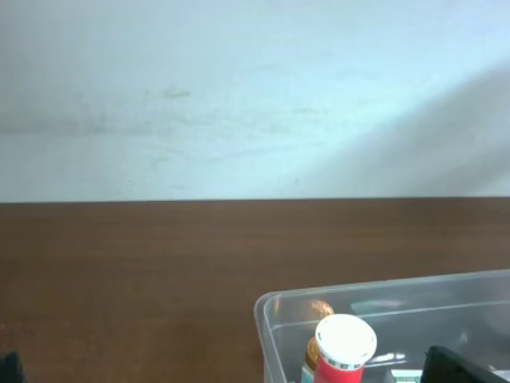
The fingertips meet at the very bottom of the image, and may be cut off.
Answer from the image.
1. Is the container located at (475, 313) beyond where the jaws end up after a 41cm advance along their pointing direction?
No
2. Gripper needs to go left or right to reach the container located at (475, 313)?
Right
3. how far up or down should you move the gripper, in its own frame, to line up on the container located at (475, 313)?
Down by 15.9cm
